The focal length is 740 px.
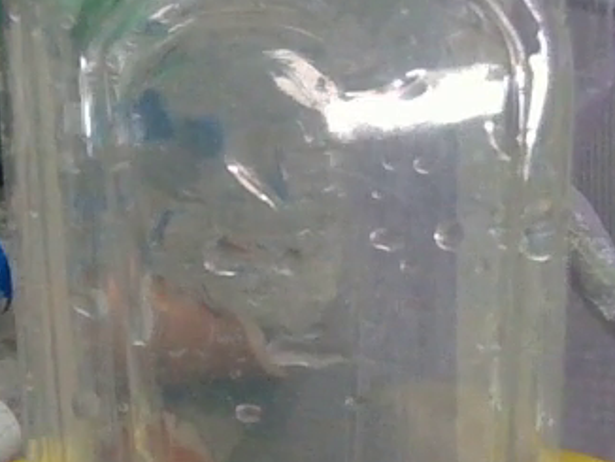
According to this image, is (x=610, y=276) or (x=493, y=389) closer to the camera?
(x=493, y=389)

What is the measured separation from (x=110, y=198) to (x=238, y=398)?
0.02 m

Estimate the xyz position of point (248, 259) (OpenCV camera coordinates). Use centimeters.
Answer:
(-0.6, 0.3, 7.2)

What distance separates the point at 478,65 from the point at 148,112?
3.3cm

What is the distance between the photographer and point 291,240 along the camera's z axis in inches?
2.86

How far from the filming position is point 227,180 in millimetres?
71

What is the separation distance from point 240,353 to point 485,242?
0.089 ft

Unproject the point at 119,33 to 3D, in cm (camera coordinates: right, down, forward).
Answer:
(-1.8, -1.9, 7.0)

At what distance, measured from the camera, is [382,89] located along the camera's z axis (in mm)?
74

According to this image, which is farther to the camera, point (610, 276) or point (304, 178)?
point (610, 276)

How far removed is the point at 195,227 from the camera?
71 millimetres

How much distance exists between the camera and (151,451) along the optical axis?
0.238 feet

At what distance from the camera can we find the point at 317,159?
7.3 cm

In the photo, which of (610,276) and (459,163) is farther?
(610,276)

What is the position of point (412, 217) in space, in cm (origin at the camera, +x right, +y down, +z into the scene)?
(1.0, -0.1, 7.5)

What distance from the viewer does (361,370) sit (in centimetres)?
7.5

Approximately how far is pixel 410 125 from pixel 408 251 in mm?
13

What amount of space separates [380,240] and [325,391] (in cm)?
1.6

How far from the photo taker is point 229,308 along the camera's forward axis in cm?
7.3

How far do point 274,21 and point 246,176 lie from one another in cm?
1.5

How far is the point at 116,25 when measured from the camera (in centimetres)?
7.0
